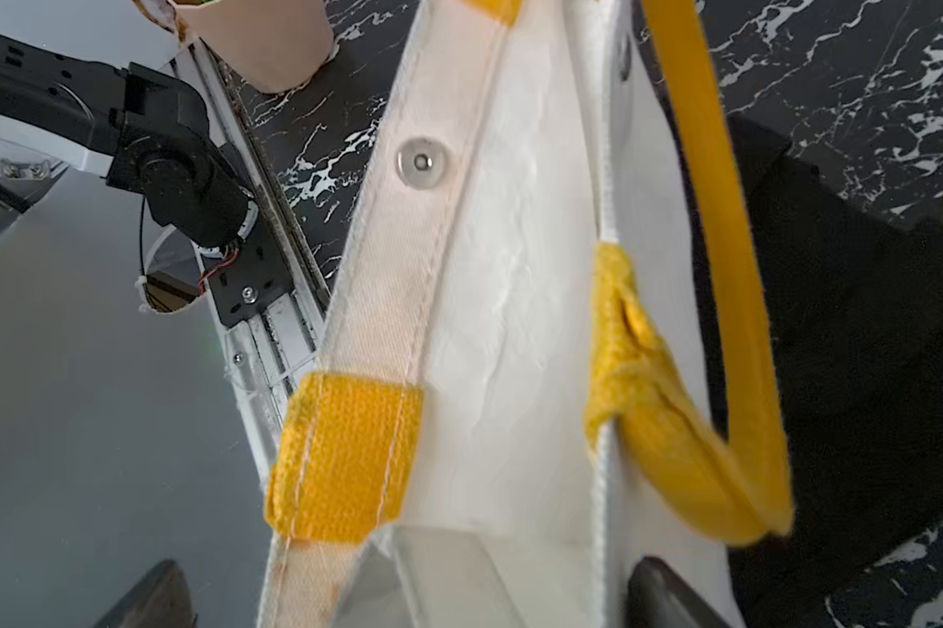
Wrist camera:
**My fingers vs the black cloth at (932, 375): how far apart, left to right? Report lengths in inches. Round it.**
Right 10 inches

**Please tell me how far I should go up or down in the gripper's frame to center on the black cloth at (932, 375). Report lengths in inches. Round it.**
Down 3 inches

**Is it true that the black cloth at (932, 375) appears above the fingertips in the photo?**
Yes

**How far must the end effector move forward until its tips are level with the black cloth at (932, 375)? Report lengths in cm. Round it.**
~17 centimetres

